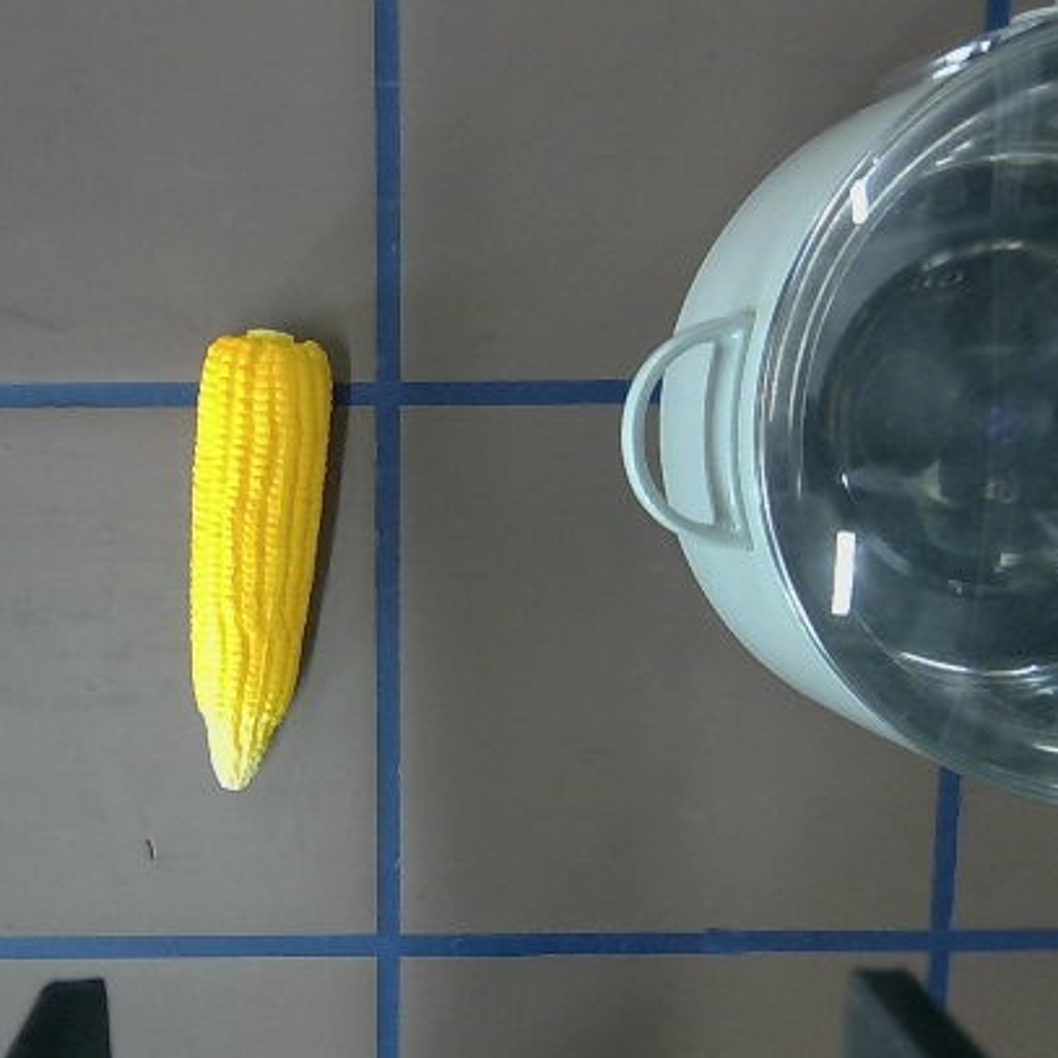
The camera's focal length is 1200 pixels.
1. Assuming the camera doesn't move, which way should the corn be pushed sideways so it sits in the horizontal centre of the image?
right
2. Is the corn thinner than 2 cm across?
no
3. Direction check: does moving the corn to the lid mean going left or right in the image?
right
